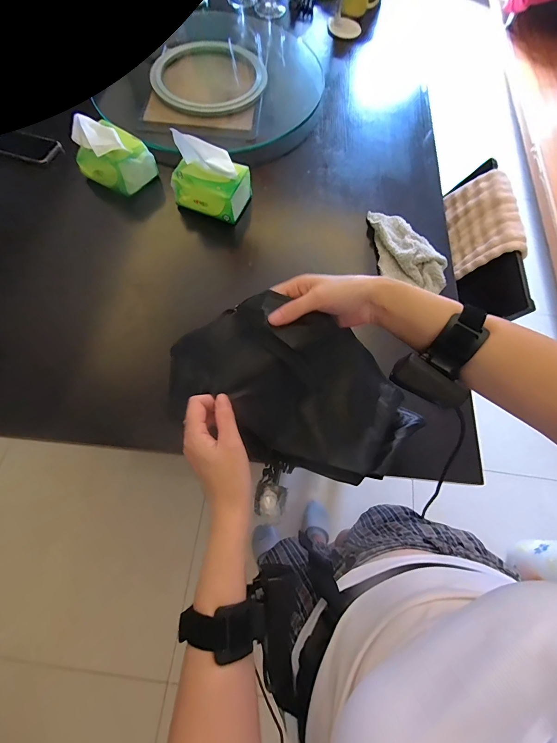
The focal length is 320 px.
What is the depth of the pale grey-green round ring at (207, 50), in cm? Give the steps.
Edge pixels: (149, 79), (267, 79)
Physical size ≈ 29.7 cm
Size in the image = 267 − 149 = 118 px
Depth = focal length × physical size ÷ size in the image = 320 × 29.7 ÷ 118 = 80.5 cm
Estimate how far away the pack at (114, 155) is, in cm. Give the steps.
Edge pixels: (71, 130), (157, 176)
Physical size ≈ 19.7 cm
Size in the image = √((157 − 71)² + (176 − 130)²) = 98 px
Depth = focal length × physical size ÷ size in the image = 320 × 19.7 ÷ 98 = 64.3 cm
